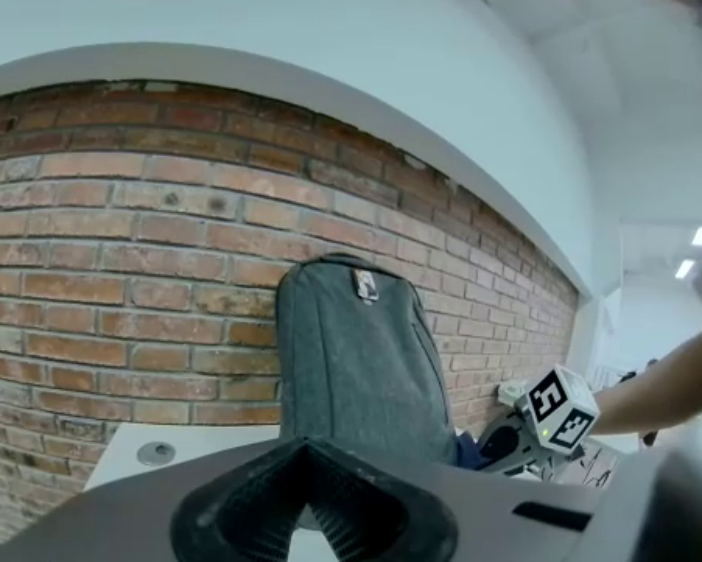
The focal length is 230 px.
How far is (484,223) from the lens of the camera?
80.4cm

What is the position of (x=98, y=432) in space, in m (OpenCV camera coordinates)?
(-0.490, 0.283, 0.232)

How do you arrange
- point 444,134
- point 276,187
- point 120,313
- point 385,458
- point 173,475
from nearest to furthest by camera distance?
point 173,475, point 385,458, point 120,313, point 276,187, point 444,134

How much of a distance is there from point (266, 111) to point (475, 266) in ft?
2.398

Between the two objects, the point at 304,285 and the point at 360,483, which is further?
the point at 304,285

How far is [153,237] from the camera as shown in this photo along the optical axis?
1.070 feet

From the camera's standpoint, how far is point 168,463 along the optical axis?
0.224 meters

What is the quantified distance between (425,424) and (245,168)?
52.2cm

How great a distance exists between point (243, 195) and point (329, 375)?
362 mm

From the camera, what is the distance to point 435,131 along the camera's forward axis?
47.4cm

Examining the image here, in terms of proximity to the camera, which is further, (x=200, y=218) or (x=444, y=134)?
(x=444, y=134)

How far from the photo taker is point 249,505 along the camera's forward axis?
0.050 metres

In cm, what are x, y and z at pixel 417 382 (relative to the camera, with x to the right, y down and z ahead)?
(9.8, 13.7, 30.9)

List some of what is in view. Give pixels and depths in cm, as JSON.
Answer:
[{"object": "backpack", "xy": [361, 358], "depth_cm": 30.3}]

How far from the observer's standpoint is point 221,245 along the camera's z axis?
390 millimetres

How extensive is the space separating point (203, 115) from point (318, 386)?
531 millimetres

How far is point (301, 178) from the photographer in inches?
18.52

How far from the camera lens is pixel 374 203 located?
0.561 meters
